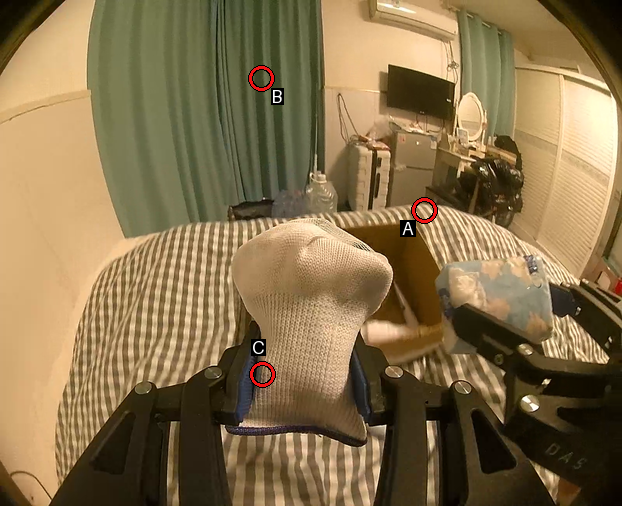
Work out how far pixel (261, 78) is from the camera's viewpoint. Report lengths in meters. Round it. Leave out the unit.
1.6

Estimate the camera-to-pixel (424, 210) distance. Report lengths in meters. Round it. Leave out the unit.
0.5

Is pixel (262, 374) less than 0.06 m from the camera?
No

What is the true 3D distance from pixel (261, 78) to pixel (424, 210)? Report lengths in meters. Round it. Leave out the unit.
2.0

